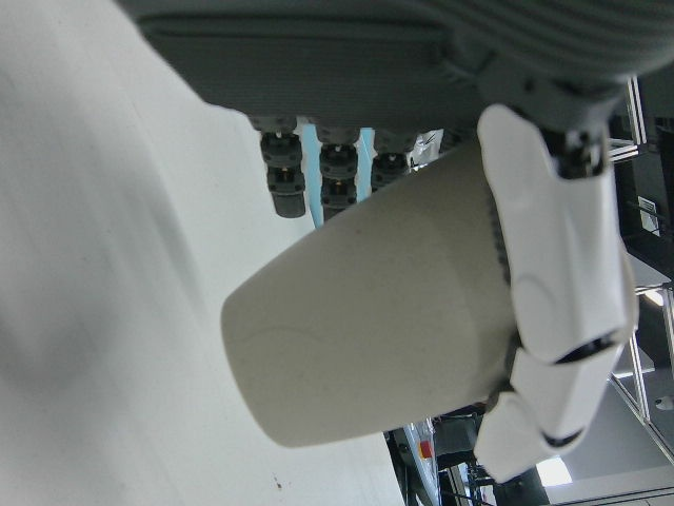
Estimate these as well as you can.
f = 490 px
The spot at pixel (56, 408) has a depth from the camera of 17.2 centimetres.
The camera is separated from the spot at pixel (246, 79) by 8.7 centimetres.
Of the spot at pixel (28, 116) and the spot at pixel (16, 309), the camera is closer to the spot at pixel (16, 309).
The actual distance between the spot at pixel (56, 408) and the spot at pixel (451, 293) is close to 14.8 centimetres.
From where the picture was taken, the spot at pixel (451, 293) is about 10.7 centimetres away.
In this image, the depth of the spot at pixel (40, 59) is roughly 20.9 centimetres.
A straight line from the spot at pixel (40, 59) to the spot at pixel (28, 116) would be 3.2 centimetres long.
The camera is separated from the spot at pixel (251, 342) by 12.6 centimetres.
